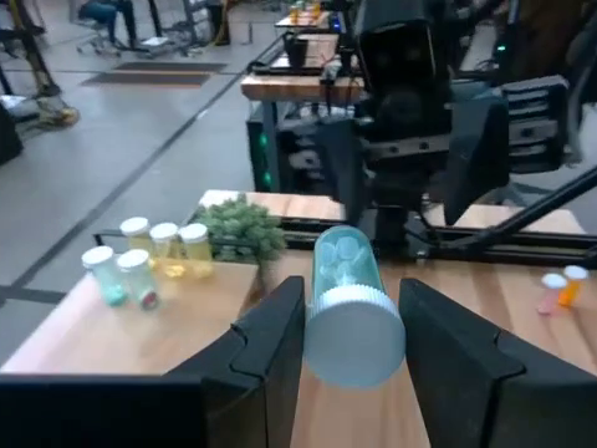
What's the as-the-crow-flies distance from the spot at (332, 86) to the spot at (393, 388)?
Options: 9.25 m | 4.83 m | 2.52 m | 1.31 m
1.31 m
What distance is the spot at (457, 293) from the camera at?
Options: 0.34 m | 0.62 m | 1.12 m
0.62 m
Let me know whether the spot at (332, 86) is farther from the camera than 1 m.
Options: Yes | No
Yes
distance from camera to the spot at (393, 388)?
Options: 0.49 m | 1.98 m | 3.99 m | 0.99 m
0.49 m
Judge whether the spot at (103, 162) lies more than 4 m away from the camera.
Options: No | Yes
No
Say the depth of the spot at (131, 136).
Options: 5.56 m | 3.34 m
3.34 m
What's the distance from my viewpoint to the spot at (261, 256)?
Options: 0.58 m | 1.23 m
0.58 m
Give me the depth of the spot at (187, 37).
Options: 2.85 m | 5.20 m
5.20 m
